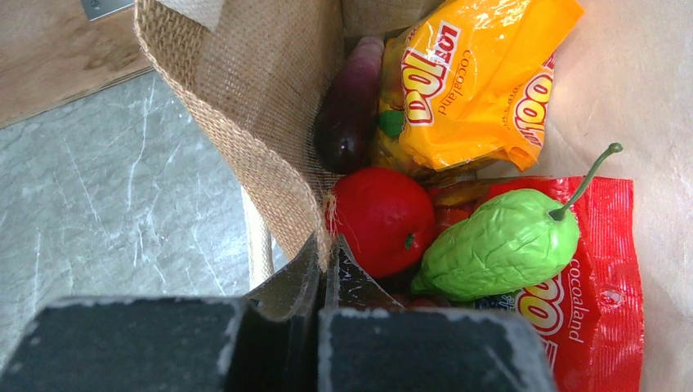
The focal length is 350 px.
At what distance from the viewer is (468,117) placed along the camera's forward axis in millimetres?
218

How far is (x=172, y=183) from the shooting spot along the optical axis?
0.343m

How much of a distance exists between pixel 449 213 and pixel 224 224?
21.2 centimetres

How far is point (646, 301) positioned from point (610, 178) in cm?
6.3

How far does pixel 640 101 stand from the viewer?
0.185 meters

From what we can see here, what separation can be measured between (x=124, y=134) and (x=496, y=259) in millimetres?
355

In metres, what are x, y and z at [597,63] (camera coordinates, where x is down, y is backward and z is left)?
(-0.079, -0.205, -0.148)

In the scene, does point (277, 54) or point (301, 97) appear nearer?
point (277, 54)

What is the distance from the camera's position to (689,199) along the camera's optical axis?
166 mm

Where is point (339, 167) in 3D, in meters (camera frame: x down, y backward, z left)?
(-0.021, -0.242, 0.004)

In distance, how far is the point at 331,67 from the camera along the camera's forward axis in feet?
0.862

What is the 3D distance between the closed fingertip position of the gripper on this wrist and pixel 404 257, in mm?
82

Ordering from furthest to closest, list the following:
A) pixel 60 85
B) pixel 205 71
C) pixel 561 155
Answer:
pixel 60 85, pixel 561 155, pixel 205 71

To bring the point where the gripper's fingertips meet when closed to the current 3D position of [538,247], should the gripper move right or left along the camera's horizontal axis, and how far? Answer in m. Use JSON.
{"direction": "right", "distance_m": 0.085}

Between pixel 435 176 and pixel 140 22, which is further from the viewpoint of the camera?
pixel 435 176

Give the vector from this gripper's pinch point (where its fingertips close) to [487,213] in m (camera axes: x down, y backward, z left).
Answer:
(-0.011, -0.012, -0.071)

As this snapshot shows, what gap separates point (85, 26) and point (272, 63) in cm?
30.0

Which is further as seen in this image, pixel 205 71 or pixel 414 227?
pixel 414 227

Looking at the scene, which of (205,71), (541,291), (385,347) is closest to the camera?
(385,347)

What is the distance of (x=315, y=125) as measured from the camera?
0.242 metres

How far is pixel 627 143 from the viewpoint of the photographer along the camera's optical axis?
0.637 feet

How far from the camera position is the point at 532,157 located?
201 millimetres

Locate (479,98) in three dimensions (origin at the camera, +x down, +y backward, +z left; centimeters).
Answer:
(-6.2, -21.7, -8.3)

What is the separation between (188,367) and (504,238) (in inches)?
5.70

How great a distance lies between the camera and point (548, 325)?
7.36 inches

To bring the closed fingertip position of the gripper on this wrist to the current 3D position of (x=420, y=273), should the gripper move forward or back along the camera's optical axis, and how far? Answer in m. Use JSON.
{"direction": "forward", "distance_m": 0.073}

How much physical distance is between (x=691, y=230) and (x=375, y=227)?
0.501ft
